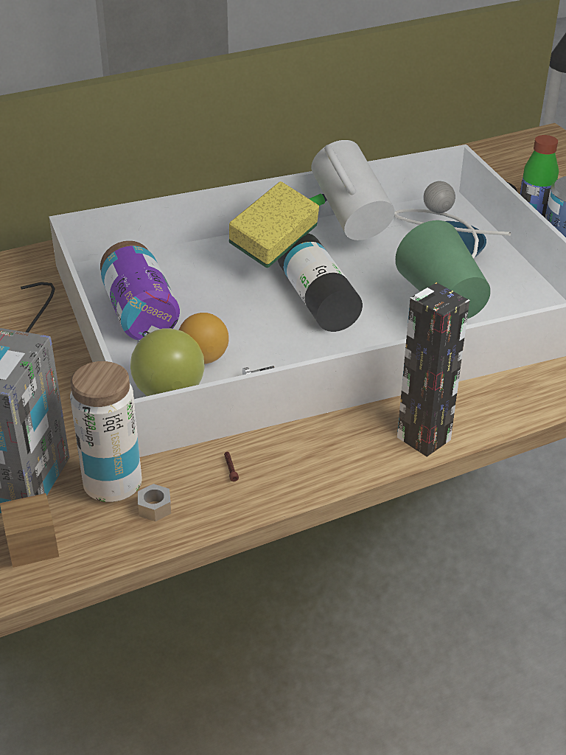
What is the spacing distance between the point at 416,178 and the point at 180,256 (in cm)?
36.4

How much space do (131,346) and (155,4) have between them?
1.734 metres

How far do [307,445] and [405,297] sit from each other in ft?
1.005

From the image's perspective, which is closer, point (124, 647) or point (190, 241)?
point (190, 241)

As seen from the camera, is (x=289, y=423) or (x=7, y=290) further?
(x=7, y=290)

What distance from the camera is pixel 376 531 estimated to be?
2.150m

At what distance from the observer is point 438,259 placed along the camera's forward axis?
1.265 meters

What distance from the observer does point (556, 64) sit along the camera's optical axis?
2.795 m

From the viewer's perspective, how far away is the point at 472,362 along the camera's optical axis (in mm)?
1272

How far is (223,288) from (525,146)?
612 millimetres

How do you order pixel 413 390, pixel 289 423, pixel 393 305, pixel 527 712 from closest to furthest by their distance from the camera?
1. pixel 413 390
2. pixel 289 423
3. pixel 393 305
4. pixel 527 712

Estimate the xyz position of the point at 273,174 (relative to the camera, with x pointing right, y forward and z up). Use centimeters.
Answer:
(-1.4, 168.4, 30.9)

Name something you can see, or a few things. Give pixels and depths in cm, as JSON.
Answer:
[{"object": "bolt", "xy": [233, 473], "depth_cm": 114.8}, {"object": "sponge", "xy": [273, 224], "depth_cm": 137.3}]

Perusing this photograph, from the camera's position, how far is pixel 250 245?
137.0 centimetres

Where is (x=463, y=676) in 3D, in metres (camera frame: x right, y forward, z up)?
(0.309, 1.890, -0.510)

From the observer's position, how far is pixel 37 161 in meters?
1.499

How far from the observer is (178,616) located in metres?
1.986

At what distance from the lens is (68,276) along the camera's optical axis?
136.1 centimetres
